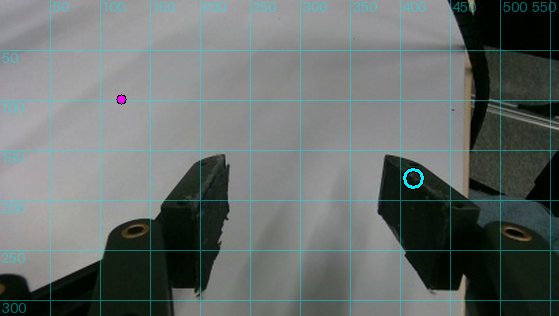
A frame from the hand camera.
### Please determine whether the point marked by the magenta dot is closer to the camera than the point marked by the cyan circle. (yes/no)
No

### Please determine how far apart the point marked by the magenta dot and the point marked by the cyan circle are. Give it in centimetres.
18.6 cm

